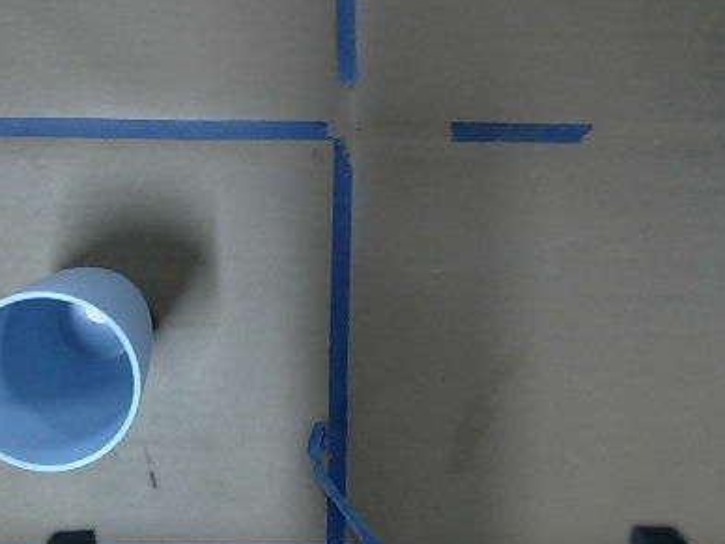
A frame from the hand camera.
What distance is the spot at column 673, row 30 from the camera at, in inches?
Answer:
17.7
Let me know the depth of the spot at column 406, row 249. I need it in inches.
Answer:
18.2
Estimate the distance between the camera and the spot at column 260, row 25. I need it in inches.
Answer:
16.9
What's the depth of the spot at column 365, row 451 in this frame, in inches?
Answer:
19.2
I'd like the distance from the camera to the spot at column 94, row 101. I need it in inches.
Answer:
17.0
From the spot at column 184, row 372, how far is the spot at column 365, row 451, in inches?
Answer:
4.3
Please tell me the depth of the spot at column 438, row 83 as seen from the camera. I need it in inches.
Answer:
17.5
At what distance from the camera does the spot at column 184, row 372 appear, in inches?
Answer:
18.5
